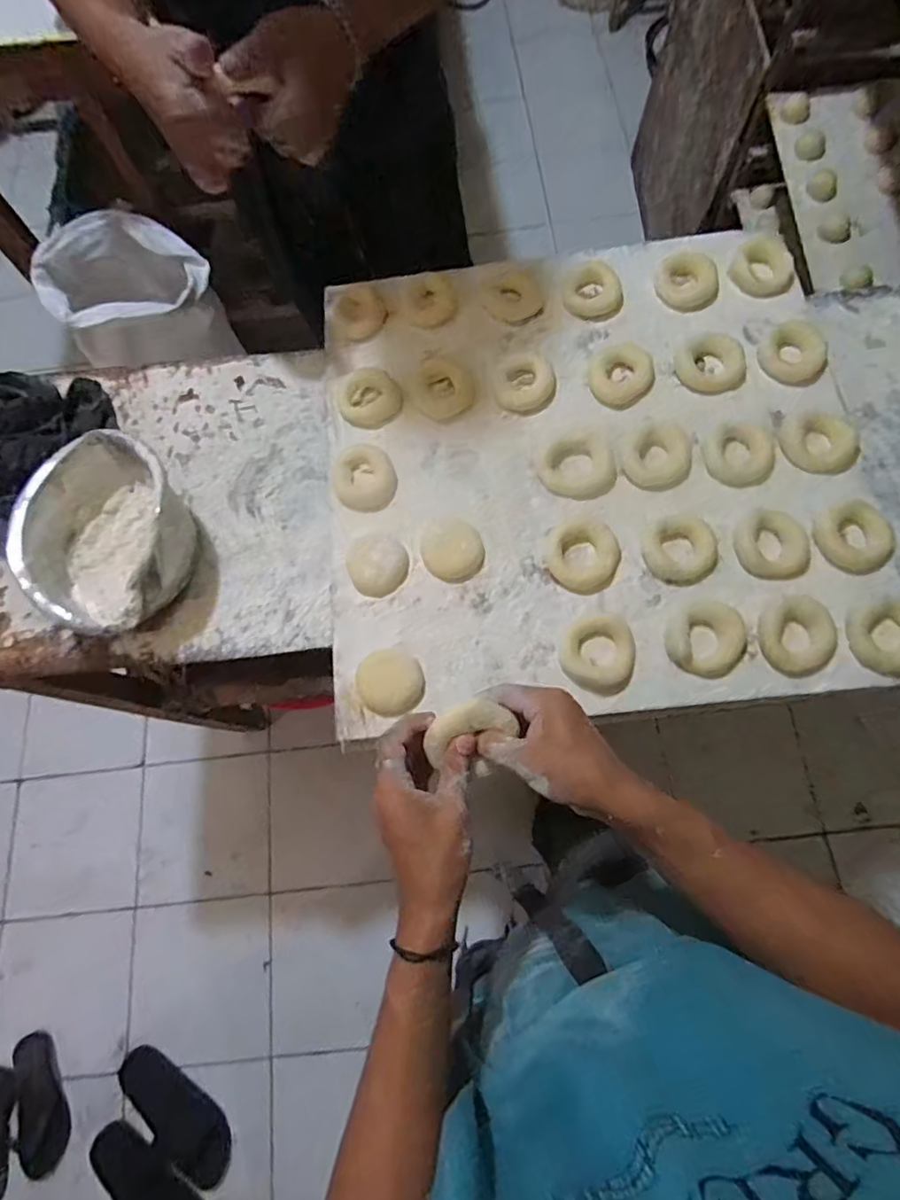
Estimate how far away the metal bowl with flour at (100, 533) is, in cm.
62.0
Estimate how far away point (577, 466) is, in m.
0.628
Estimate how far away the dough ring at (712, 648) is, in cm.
56.3
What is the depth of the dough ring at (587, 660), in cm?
57.2
